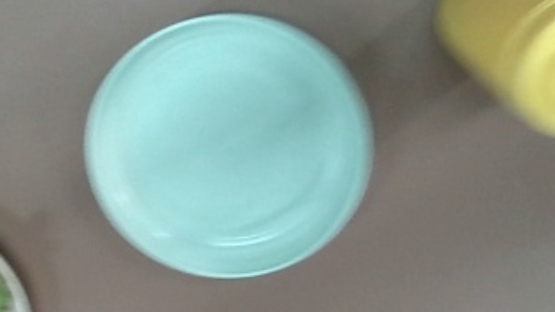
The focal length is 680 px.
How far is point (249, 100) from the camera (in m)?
0.484
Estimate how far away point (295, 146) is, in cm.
49.6
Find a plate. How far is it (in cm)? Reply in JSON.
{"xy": [230, 130], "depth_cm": 49.5}
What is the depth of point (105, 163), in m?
0.502
